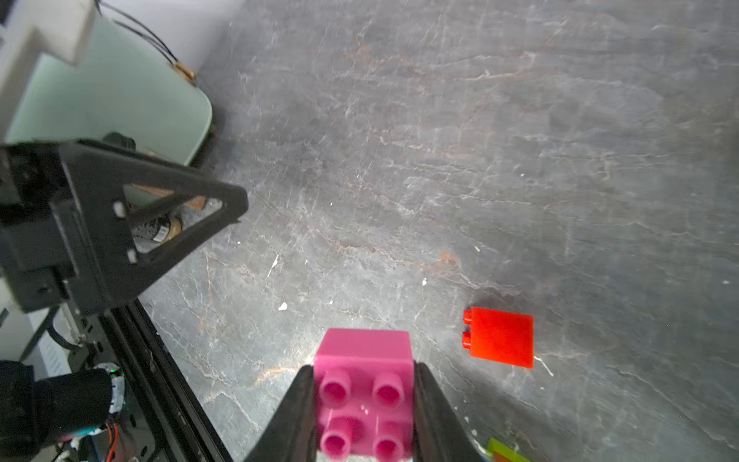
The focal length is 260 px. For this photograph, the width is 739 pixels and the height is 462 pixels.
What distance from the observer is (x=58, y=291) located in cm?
11.4

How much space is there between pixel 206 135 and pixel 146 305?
0.740 ft

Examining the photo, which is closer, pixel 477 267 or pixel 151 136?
pixel 477 267

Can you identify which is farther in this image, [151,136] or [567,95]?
[151,136]

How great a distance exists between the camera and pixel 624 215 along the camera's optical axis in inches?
7.69

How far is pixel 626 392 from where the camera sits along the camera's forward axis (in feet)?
0.569

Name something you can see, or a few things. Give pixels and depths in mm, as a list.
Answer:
- pink brick (363,400): 79 mm

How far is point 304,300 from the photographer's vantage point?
266 millimetres

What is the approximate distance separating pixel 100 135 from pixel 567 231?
444mm

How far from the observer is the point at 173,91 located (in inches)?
12.22

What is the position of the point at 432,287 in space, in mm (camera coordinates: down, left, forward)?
(47, -62, 229)

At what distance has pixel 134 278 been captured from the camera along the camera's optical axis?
0.400 feet

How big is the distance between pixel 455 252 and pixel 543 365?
0.098 metres

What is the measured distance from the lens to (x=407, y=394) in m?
0.078

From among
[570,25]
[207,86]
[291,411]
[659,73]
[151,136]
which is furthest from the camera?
[207,86]

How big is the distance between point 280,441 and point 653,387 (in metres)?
0.243

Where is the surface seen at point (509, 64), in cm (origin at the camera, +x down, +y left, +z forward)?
(-15.0, -14.4, 25.2)

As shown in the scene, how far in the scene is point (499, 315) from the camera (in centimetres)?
18.0
